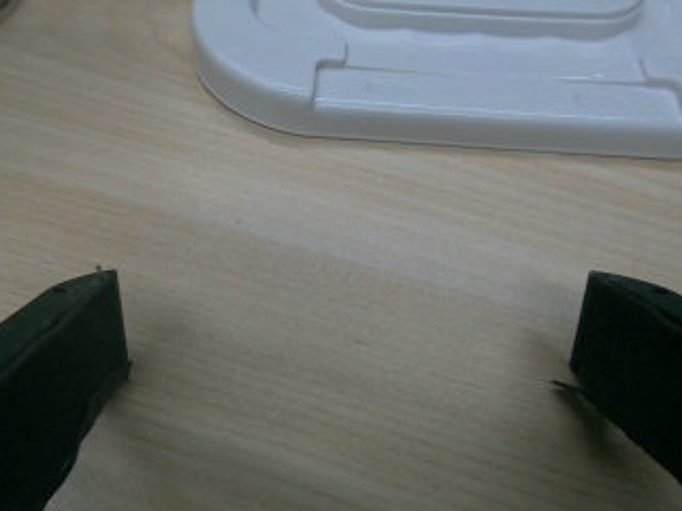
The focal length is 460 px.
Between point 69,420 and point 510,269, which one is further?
point 510,269

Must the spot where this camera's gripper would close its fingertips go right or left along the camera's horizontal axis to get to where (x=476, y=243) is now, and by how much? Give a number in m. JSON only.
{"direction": "right", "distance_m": 0.031}

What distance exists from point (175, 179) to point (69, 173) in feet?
0.093

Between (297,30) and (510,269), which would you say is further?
(297,30)

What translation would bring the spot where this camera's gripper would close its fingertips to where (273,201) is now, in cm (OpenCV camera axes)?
(-1.7, -2.0, 0.2)

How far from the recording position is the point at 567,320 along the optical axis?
0.105m

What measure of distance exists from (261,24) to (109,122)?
0.163 feet

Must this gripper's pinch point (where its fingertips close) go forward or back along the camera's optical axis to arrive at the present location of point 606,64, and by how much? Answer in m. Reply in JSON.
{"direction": "forward", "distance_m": 0.019}

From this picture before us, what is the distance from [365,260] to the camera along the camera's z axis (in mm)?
108

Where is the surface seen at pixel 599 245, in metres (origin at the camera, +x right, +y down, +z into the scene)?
(0.061, -0.002, 0.114)

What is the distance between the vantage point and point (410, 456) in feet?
0.293

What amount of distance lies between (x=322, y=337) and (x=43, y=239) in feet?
0.233

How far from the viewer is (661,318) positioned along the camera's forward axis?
0.231 ft

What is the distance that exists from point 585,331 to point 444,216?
0.138 ft

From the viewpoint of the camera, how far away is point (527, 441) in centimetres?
9.2

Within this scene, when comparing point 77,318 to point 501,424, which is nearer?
point 77,318

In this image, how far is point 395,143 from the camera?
125 mm

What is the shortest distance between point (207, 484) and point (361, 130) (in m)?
0.089

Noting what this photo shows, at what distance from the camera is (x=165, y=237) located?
0.354 feet

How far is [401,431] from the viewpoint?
0.091 meters

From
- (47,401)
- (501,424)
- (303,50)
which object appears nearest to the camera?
(47,401)

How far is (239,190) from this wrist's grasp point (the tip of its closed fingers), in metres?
0.034

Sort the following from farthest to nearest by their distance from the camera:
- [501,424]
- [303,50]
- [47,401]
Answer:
[303,50]
[501,424]
[47,401]

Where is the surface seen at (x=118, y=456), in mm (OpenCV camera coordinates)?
(-43, 39, 85)

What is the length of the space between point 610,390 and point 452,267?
4.0 centimetres

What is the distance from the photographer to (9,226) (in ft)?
0.350

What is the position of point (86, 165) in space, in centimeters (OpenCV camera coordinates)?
(-6.7, -2.4, 11.6)
